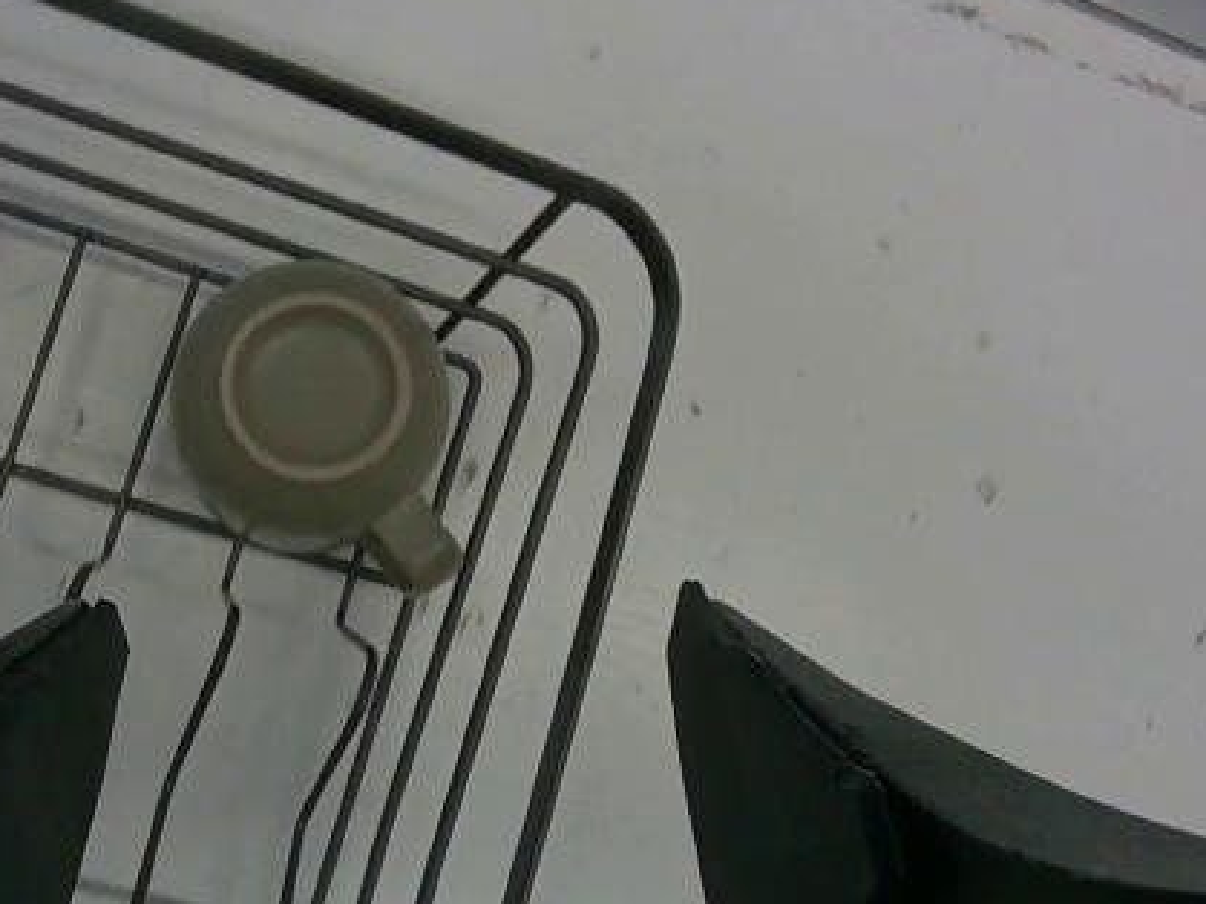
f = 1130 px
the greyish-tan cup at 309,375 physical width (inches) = 2.3
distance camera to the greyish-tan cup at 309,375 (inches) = 9.2
